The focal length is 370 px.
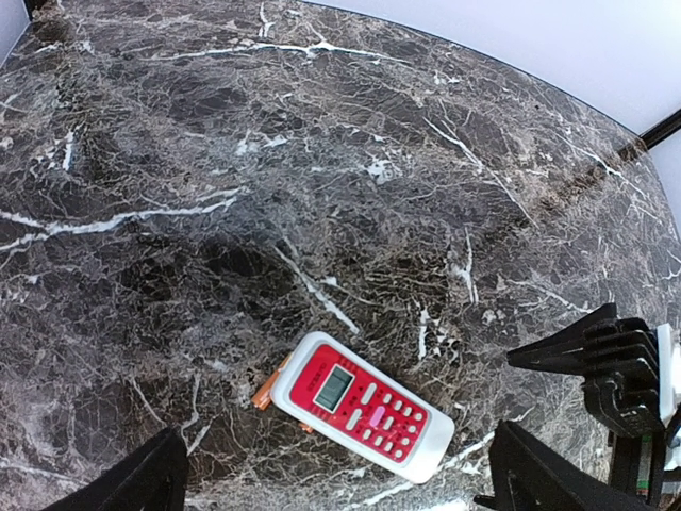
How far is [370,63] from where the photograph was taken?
359 mm

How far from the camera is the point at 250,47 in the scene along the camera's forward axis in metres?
0.321

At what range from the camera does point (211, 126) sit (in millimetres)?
278

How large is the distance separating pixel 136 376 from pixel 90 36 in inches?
13.30

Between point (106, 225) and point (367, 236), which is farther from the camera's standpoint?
point (367, 236)

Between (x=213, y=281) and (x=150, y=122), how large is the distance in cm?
14.7

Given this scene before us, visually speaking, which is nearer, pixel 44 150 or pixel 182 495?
pixel 182 495

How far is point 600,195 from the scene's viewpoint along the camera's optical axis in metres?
0.423

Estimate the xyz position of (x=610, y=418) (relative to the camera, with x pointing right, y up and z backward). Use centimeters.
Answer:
(9.1, -5.3, -8.6)

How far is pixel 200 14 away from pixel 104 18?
0.111 metres

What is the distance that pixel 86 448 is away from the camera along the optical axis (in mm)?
177

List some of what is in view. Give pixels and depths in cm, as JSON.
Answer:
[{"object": "batteries", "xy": [263, 396], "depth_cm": 21.4}, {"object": "remote control", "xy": [362, 405], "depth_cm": 21.5}]

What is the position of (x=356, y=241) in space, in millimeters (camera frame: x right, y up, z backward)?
(20, 12, -281)

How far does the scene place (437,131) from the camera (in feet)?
1.151

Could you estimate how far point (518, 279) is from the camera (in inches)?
12.54

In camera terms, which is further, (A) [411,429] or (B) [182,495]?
(A) [411,429]

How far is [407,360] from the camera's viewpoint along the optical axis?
260mm

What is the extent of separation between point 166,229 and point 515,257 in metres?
0.309
